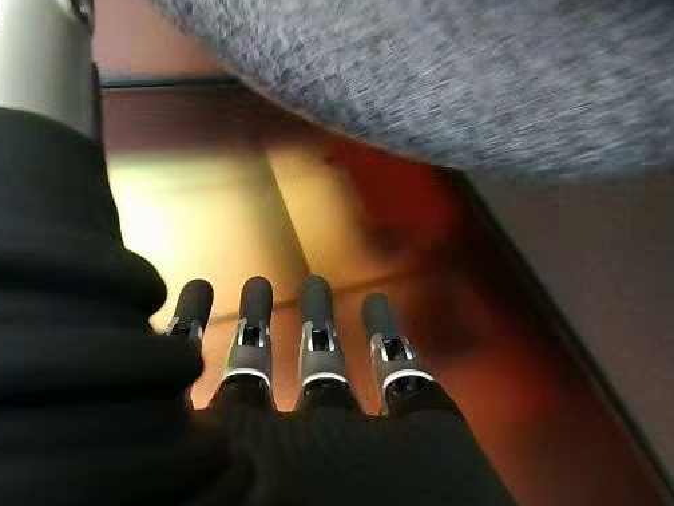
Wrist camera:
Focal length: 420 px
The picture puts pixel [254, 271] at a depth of 539 mm.
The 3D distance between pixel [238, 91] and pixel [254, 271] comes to 329 mm.
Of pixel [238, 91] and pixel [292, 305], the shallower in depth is pixel [292, 305].
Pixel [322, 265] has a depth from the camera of 574 mm.
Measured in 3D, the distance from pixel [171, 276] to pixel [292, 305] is 155 mm.
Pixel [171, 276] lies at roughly 500 mm from the camera.
